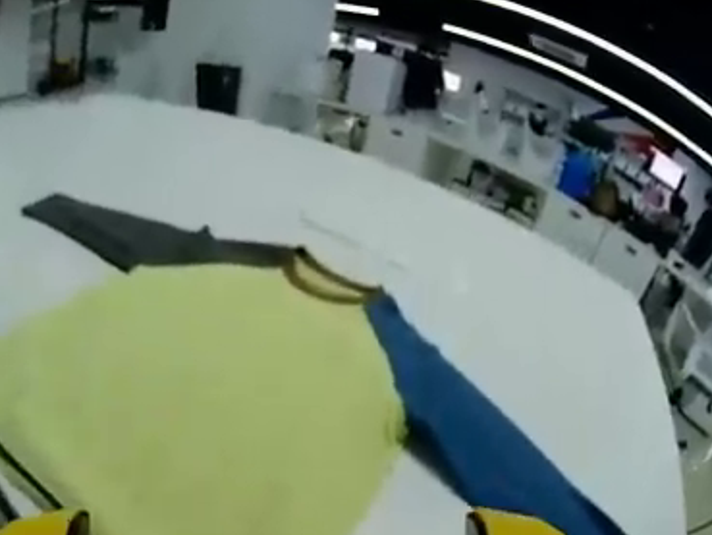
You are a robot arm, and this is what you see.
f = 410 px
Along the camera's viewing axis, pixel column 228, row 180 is 0.788 m out.
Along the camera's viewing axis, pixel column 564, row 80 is 5.397 m out.
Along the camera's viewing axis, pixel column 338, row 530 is 0.241 m out.
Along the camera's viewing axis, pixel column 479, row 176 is 4.679 m out.
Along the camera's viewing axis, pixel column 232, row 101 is 2.762 m out.
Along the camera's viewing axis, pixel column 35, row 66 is 4.165 m out.
